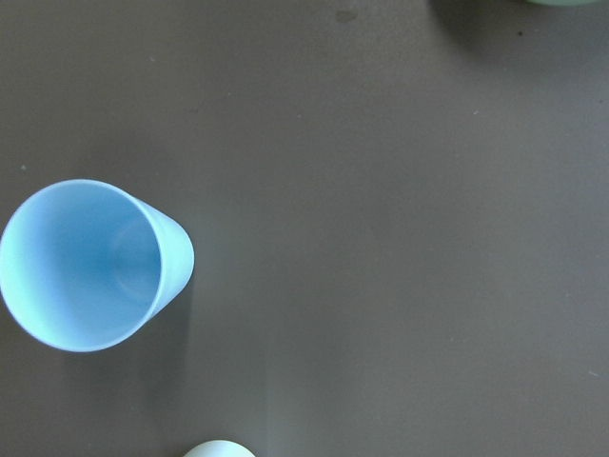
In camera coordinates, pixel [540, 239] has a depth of 27.0 cm.
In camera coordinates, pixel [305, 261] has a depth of 27.4 cm.
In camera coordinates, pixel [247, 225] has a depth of 27.6 cm.
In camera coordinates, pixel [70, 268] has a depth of 24.3 cm.
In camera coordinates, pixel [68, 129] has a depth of 28.3 cm.
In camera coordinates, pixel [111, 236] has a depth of 27.3 cm.
